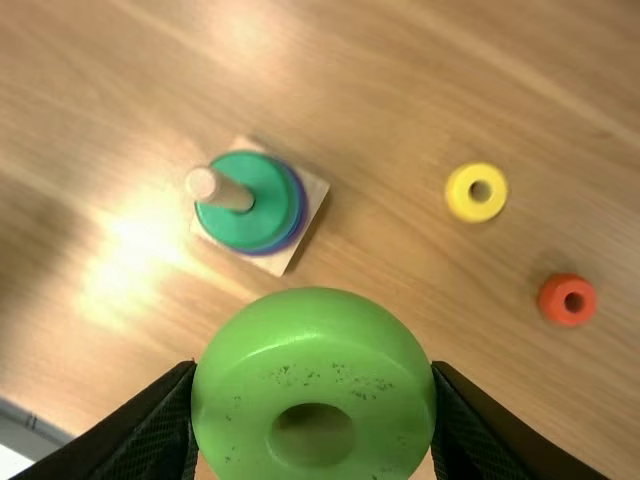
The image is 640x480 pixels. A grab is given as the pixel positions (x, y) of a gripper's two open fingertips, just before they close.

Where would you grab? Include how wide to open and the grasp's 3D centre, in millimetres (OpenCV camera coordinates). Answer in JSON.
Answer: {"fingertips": [[465, 152], [475, 233]], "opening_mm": 68, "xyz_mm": [130, -40, 321]}

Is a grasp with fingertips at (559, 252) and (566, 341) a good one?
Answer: Yes

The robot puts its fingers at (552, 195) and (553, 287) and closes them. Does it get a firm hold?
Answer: No

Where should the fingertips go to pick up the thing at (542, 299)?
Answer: [[548, 331], [573, 261]]

